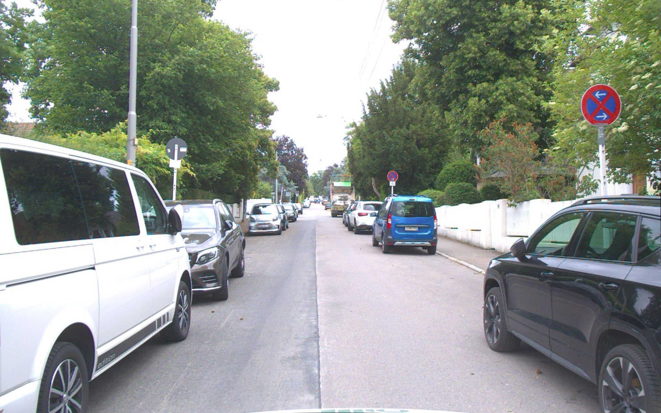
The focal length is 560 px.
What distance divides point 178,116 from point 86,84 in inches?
135

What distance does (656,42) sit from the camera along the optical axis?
23.1ft

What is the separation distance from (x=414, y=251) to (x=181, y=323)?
1326cm

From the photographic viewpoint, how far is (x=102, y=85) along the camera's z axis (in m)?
21.0

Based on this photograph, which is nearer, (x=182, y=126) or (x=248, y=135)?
(x=182, y=126)

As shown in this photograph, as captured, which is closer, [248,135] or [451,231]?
[451,231]

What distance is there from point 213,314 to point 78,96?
15236 mm

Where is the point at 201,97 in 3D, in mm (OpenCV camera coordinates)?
(-5187, -3880, 21501)

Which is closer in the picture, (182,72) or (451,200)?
(182,72)

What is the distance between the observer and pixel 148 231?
5290 mm

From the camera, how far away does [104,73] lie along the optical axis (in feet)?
66.1

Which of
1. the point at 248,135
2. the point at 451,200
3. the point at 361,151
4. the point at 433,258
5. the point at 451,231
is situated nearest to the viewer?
the point at 433,258

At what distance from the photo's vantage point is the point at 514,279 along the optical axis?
5.58m

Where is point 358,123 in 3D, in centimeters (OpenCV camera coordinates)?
(210, -691, 5055)

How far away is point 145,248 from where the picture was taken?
5.09 meters

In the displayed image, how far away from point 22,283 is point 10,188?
51 cm

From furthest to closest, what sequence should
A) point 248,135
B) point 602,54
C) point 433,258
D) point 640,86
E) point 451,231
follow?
point 248,135
point 451,231
point 433,258
point 602,54
point 640,86

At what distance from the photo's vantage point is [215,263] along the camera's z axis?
29.1 ft

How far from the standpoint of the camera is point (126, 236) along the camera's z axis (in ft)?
15.2

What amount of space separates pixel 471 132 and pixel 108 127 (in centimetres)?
1535

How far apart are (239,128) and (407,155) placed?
59.7 ft

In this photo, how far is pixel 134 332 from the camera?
4.67 m

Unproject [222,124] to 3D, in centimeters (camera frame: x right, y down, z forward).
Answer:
(-510, -339, 2513)
